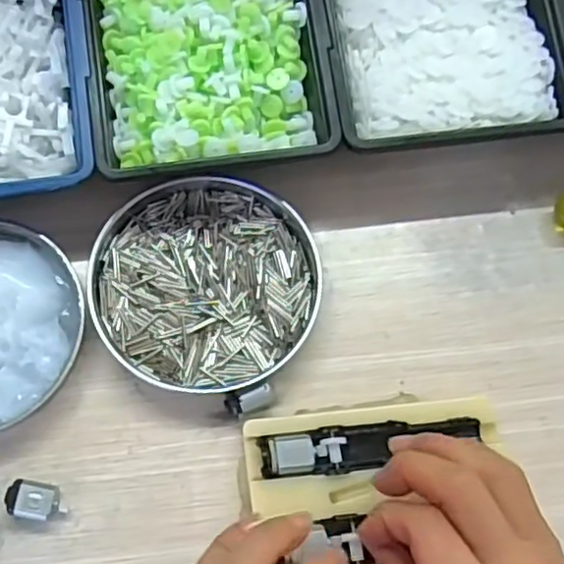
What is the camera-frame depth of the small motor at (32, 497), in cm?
35.3
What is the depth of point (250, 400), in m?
0.362
